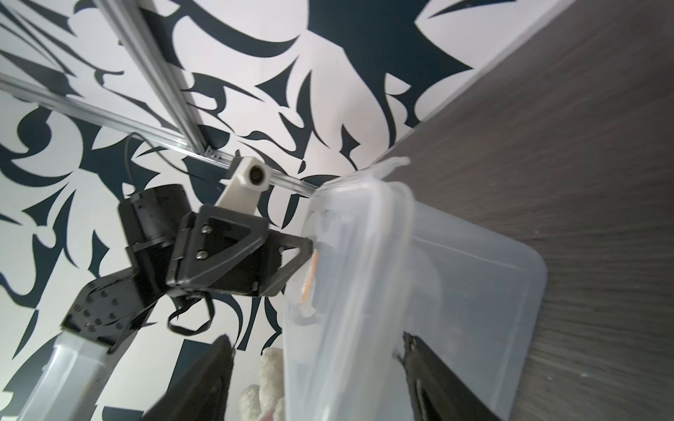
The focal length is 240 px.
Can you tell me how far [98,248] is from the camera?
1.985ft

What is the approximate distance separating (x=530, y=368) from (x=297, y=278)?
178mm

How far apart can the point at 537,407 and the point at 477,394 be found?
32mm

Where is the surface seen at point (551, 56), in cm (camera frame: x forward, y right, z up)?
(16.5, 15.9, 10.2)

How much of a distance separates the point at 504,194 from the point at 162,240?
32.2cm

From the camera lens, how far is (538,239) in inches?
5.47

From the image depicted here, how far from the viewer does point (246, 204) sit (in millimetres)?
262

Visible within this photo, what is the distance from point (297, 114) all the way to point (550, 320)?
1.420 ft

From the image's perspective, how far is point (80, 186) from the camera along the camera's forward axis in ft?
2.027

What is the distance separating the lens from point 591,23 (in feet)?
0.480

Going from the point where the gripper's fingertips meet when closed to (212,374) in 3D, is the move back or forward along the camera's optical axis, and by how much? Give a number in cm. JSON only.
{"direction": "back", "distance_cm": 1.8}

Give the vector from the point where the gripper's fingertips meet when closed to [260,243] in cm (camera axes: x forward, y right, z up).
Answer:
(8.3, -4.9, 2.9)

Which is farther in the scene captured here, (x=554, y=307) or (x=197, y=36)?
(x=197, y=36)

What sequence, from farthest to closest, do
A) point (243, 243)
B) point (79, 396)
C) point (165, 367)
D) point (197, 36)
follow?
point (165, 367)
point (197, 36)
point (79, 396)
point (243, 243)

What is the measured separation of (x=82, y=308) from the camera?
0.815 feet

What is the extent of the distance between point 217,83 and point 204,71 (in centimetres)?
2.6

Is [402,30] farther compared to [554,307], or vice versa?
[402,30]

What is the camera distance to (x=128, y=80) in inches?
18.79

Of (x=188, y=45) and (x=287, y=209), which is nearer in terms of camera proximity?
(x=188, y=45)

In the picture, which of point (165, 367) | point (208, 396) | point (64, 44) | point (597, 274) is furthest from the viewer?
point (165, 367)

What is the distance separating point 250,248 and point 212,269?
0.034m

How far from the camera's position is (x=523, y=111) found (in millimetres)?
174

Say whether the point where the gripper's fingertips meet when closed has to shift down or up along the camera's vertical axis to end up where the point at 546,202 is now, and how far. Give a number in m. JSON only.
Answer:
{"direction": "up", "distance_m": 0.056}

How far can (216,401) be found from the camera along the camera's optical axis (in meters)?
0.081

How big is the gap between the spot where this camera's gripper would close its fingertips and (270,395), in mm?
475

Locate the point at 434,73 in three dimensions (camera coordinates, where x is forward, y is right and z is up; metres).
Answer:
(0.289, 0.134, 0.159)

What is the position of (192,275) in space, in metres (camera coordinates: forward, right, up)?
(0.184, -0.103, -0.045)
